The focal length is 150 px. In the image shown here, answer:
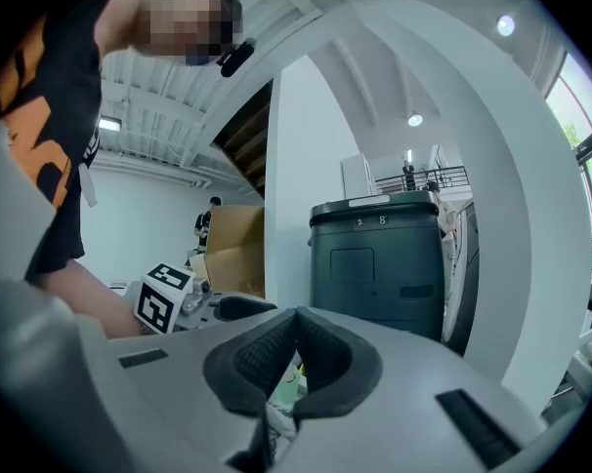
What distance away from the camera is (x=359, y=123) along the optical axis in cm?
380.8

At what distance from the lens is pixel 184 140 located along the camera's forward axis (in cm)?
186.3

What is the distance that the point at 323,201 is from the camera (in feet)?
3.773

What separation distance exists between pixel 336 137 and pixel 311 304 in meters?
1.921

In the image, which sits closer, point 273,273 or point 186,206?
point 273,273

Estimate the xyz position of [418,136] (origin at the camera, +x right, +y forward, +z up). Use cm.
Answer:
(426.6, 359.0, 352.1)

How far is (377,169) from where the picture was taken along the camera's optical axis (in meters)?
4.993

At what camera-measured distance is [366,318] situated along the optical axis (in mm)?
459

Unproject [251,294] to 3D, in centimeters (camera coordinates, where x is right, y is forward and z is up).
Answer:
(-27.0, 84.3, -34.9)

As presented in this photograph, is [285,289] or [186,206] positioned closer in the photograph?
[285,289]

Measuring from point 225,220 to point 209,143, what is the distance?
1.974 meters

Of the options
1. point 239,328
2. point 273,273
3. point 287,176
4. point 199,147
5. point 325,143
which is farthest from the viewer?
point 199,147

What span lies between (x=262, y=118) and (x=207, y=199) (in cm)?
244.3

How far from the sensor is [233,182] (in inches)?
124.50

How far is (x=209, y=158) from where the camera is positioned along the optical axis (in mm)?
2303

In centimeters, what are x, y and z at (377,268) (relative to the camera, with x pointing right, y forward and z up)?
(28.2, 46.5, -11.3)

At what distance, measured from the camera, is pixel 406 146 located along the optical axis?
4125 mm

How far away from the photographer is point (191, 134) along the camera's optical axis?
1.693 meters

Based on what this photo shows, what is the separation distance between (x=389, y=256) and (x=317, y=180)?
0.842 metres

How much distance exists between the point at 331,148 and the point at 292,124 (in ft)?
2.274

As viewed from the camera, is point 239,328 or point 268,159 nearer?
point 239,328

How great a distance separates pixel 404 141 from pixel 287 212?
6049 mm

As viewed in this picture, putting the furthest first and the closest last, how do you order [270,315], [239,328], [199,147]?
[199,147] > [270,315] > [239,328]
